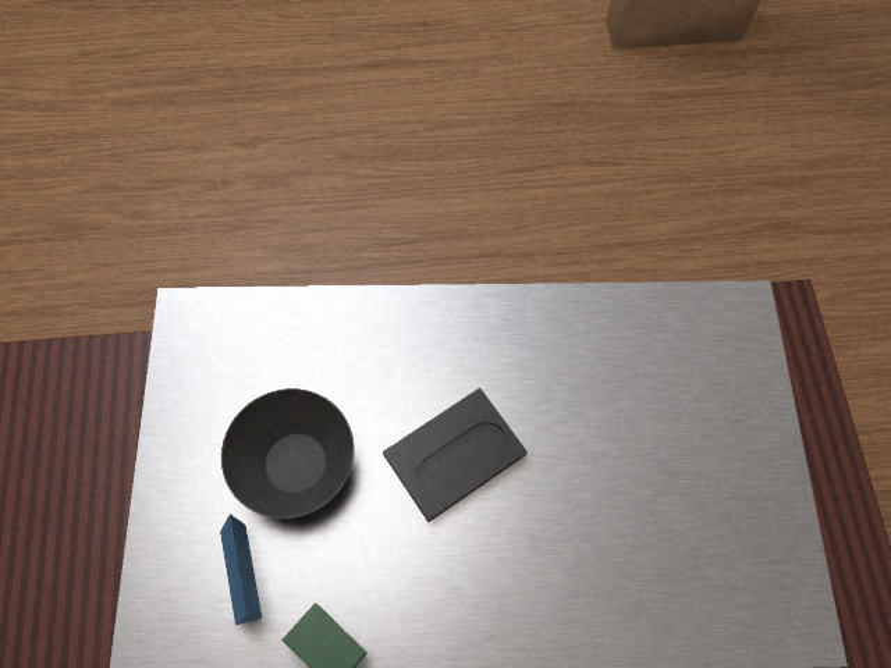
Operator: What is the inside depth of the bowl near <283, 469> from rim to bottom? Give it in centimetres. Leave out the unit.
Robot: 4.7
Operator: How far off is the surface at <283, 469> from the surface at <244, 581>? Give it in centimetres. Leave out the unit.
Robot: 12.0
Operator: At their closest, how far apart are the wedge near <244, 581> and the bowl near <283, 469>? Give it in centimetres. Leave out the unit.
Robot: 1.2
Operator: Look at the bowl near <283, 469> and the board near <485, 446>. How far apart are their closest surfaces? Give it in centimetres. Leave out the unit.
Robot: 3.6
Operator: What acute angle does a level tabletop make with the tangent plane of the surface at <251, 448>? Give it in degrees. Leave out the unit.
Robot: 52
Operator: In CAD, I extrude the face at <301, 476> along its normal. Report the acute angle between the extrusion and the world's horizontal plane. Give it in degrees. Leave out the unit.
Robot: 90
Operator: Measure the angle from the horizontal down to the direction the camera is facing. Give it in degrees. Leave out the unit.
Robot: 68
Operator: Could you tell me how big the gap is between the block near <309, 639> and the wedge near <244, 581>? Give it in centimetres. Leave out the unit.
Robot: 3.0
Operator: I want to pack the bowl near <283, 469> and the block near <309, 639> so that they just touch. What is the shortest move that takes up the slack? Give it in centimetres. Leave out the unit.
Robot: 7.6
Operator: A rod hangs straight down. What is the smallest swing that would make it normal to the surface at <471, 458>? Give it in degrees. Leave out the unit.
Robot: 0
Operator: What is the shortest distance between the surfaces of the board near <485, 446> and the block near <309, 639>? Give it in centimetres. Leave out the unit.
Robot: 12.1
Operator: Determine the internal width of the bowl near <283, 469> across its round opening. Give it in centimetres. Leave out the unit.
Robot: 11.9
